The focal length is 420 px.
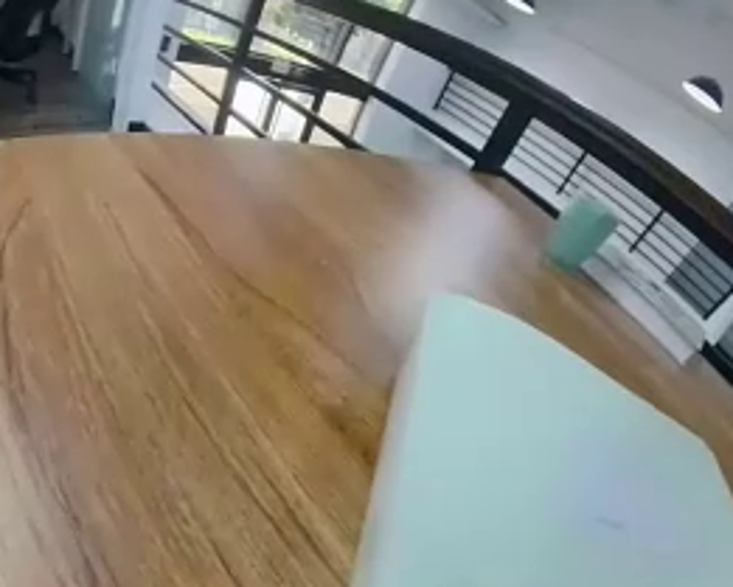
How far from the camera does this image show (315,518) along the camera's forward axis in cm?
15.2

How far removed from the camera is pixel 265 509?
14.7cm

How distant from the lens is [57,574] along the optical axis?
3.95 inches

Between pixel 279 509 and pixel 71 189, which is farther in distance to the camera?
pixel 71 189

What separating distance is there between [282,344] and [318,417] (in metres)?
0.051

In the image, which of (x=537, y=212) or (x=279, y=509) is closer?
(x=279, y=509)

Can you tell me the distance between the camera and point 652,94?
17.237 feet

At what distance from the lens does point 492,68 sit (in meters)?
1.040

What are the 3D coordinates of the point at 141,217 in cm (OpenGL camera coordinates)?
(-14.8, 5.5, -28.0)

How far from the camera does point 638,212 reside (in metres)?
5.828

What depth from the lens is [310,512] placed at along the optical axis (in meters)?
0.153

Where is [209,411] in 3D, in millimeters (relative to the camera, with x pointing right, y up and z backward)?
(-69, -48, -176)

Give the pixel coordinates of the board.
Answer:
(543, 501)

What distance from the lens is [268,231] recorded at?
0.326 meters

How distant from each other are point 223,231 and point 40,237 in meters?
0.116

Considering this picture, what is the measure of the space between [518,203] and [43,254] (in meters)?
0.719

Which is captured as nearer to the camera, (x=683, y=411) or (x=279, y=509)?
(x=279, y=509)

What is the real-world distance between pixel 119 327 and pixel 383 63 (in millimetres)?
7943
